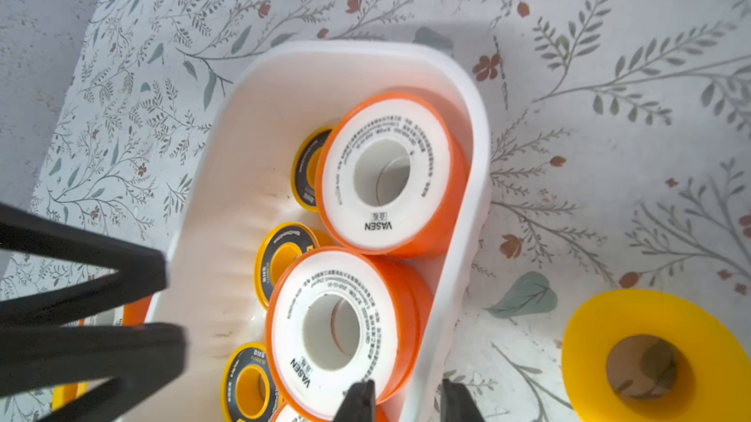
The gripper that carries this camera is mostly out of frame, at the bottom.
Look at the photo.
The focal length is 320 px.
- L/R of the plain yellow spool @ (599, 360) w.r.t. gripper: right
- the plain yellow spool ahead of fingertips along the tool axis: 2.7 cm
